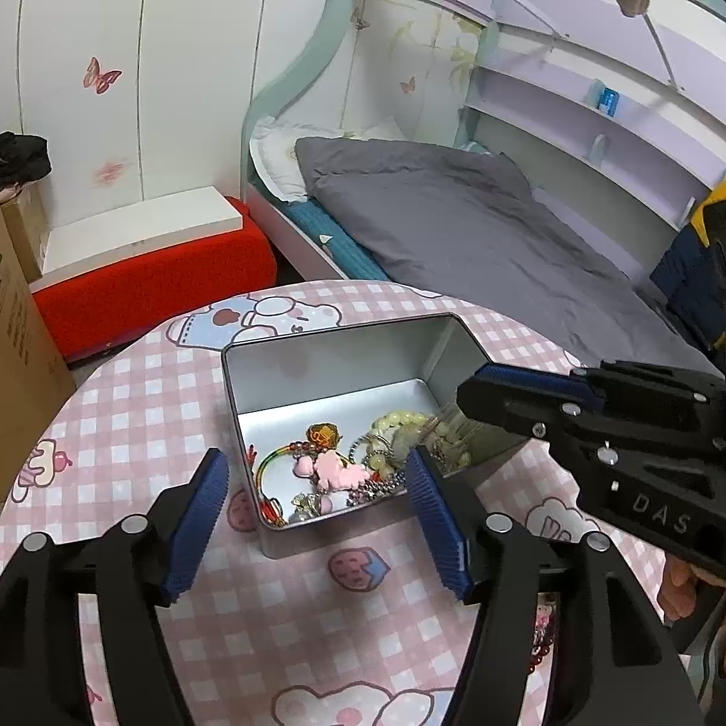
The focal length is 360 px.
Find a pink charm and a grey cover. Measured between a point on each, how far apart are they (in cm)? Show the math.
Pink charm: at (336, 474), depth ≈ 19.5 cm
Grey cover: at (456, 223), depth ≈ 91.1 cm
Offset across the image ≈ 58.6 cm
Depth offset = 91.1 - 19.5 = 71.6 cm
Total distance = √(offset across the image² + depth offset²) = √(58.6² + 71.6²) = 92.5 cm
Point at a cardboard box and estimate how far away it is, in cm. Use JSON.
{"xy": [26, 220], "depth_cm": 66.1}
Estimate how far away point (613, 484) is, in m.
0.07
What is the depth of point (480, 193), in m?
1.10
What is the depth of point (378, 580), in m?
0.17
